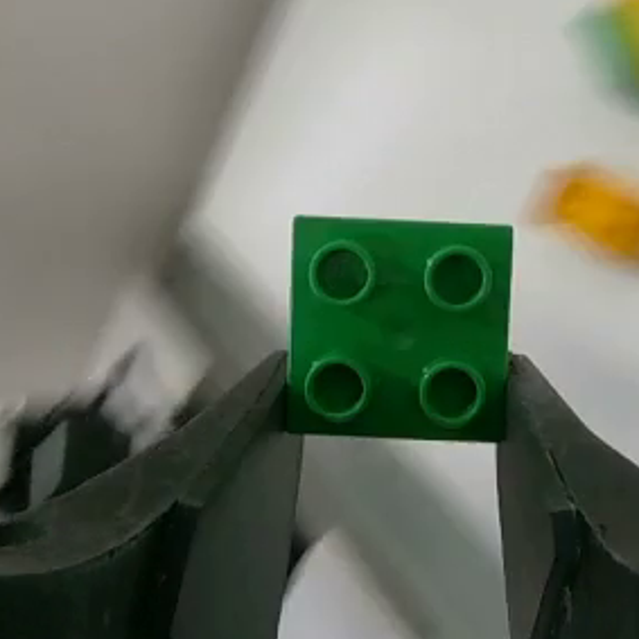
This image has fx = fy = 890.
Suppose the image is rotated so its right edge becomes the top edge. Would the yellow lego at pixel (617, 217) be below or above the green lego at pixel (400, 301)?
1) above 2) below
1) above
Imagine looking back at the camera from the far side of the scene. Would the green lego at pixel (400, 301) be on your left or right compared to the yellow lego at pixel (617, 217)?
1) left 2) right
2) right
If a flash went off at the camera, which object would its light reach first, the green lego at pixel (400, 301) or the yellow lego at pixel (617, 217)?
1) the yellow lego 2) the green lego
2) the green lego
